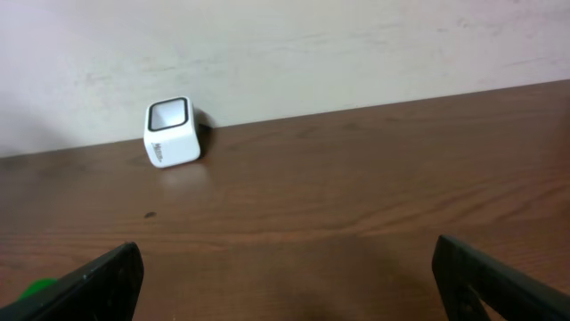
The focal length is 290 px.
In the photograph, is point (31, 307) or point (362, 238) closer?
point (31, 307)

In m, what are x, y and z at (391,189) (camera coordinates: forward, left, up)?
(0.367, -0.139, -0.038)

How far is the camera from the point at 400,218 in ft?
1.061

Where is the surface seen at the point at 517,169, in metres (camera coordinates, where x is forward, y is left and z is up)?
(0.360, -0.296, -0.013)

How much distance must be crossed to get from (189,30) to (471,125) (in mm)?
520

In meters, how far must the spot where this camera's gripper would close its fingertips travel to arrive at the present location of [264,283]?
0.206

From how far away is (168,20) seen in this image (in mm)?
525

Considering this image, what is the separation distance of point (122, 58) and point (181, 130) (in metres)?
0.218

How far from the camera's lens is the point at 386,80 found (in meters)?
0.568

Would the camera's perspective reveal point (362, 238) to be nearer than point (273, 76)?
Yes

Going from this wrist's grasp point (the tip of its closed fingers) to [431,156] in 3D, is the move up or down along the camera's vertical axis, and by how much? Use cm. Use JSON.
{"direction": "up", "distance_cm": 3.9}

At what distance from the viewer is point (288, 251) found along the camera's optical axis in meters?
0.311

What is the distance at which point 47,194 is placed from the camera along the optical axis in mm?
500

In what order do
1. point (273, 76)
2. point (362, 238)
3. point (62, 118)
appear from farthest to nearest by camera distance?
point (62, 118) > point (273, 76) > point (362, 238)

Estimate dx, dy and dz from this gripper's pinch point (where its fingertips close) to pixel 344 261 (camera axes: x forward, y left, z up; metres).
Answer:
(0.192, -0.062, -0.067)

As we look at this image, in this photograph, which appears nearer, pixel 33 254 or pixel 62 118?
pixel 33 254

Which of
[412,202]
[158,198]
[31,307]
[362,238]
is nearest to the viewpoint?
[31,307]

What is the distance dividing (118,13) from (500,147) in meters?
0.667

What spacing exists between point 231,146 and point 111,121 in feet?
0.981

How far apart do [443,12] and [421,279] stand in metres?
0.468

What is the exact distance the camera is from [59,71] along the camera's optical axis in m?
0.579

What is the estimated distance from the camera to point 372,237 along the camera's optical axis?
0.308 metres

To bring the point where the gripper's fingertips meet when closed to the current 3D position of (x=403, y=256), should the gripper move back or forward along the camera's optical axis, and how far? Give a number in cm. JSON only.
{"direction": "forward", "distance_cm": 18.6}

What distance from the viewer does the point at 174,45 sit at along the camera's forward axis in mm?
547

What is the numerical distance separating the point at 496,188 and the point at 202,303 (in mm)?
350

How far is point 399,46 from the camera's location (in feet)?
1.755

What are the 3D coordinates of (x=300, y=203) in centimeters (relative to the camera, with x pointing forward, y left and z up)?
(37.4, -2.4, -5.7)
